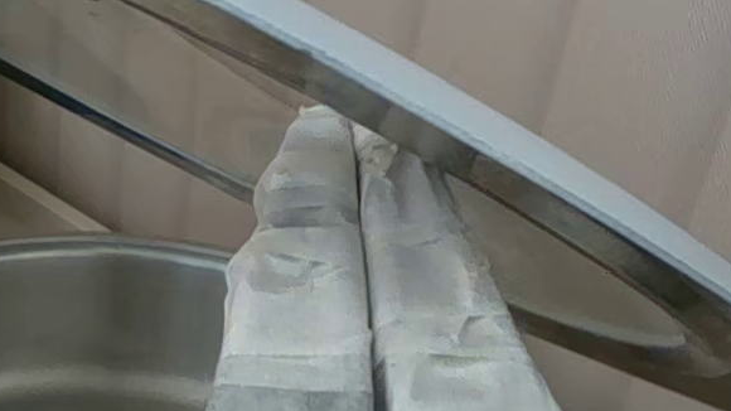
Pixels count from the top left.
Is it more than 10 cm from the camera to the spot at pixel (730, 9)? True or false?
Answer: True.
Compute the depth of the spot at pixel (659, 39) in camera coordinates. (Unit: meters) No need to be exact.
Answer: 0.31 m.
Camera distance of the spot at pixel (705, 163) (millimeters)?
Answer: 312 mm.
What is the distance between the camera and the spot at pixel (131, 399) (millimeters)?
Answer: 348 mm.
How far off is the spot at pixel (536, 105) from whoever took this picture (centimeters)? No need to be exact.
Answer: 34 cm.
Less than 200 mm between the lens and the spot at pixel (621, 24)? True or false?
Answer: False.
